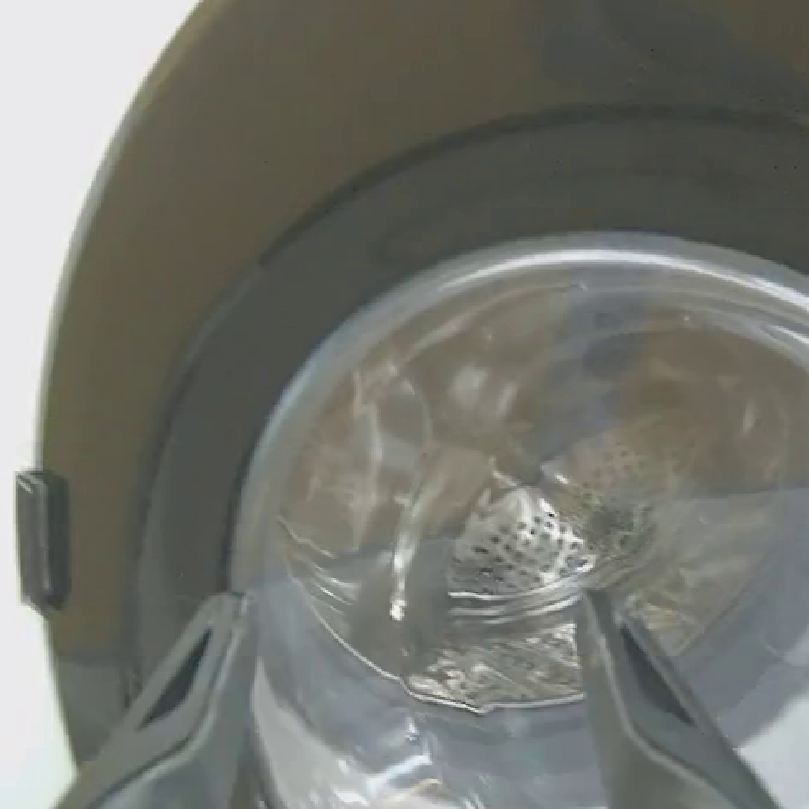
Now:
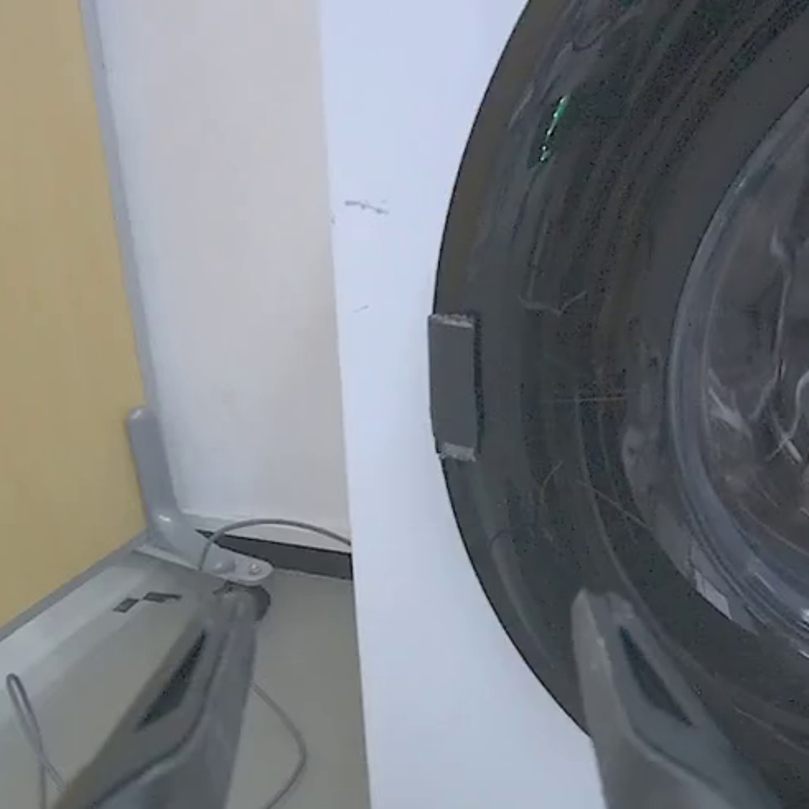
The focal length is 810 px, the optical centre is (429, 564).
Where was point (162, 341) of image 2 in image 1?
out of view
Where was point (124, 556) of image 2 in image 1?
out of view
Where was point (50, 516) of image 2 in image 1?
out of view
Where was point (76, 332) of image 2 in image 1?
out of view
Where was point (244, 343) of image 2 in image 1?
out of view
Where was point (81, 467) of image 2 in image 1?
out of view
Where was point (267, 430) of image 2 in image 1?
out of view
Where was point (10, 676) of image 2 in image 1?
out of view
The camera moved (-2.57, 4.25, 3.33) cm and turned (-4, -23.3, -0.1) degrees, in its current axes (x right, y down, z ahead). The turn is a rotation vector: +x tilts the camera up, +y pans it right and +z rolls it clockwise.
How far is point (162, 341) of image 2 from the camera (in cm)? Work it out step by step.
In image 1: out of view, so can't triangulate
Depth by eye ≈ 103.9 cm
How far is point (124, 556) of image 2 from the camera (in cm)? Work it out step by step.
In image 1: out of view, so can't triangulate
Depth by eye ≈ 108.8 cm
